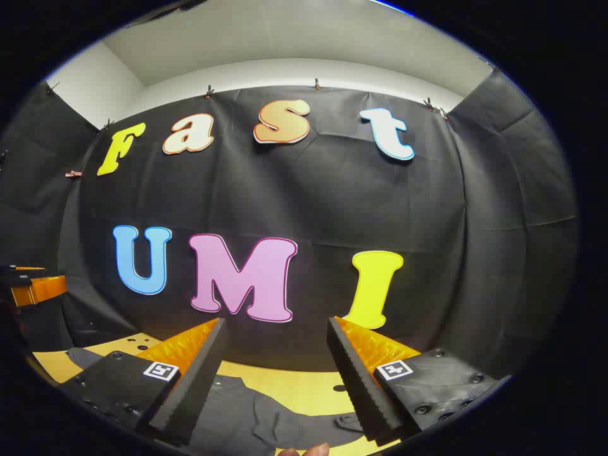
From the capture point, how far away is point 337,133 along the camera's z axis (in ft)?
2.101

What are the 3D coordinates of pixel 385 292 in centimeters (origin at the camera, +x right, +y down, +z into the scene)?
(25.4, 21.9, 55.8)

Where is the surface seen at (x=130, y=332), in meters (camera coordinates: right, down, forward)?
(-0.856, 0.612, 0.614)

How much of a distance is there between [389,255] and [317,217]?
25.1cm

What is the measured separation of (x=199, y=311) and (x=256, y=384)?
37.5cm

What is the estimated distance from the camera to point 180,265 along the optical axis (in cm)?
58.3

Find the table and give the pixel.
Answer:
[298, 387]

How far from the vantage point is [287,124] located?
655 millimetres

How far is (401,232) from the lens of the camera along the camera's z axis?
0.582 m

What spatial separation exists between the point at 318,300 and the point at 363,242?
23.3 cm

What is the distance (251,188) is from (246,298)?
0.393 metres

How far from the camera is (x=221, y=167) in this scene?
0.624 meters

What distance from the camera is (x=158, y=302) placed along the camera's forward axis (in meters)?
0.582

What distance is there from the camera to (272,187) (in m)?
0.612

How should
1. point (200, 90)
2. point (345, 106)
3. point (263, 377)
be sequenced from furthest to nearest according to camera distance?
point (200, 90) > point (345, 106) > point (263, 377)

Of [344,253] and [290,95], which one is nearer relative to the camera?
[344,253]

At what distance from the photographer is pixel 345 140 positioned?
634 mm

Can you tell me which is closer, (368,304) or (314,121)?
(368,304)
